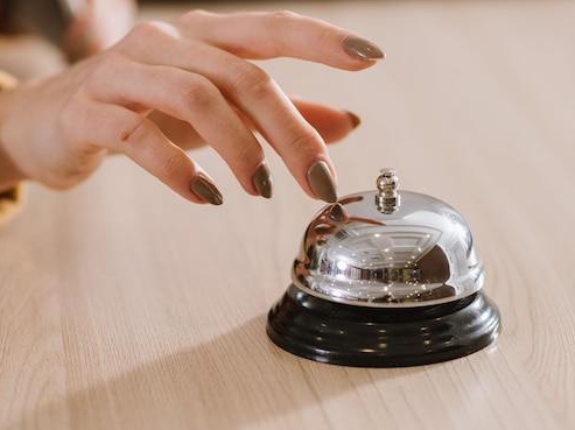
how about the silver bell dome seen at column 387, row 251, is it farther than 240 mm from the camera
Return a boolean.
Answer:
True
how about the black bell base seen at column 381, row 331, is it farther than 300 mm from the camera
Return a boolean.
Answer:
True
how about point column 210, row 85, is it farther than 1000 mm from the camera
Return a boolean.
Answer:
False
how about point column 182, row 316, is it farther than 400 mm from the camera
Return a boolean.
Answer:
True
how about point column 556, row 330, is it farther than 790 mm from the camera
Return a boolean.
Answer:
False
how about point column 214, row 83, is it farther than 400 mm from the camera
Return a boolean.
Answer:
True
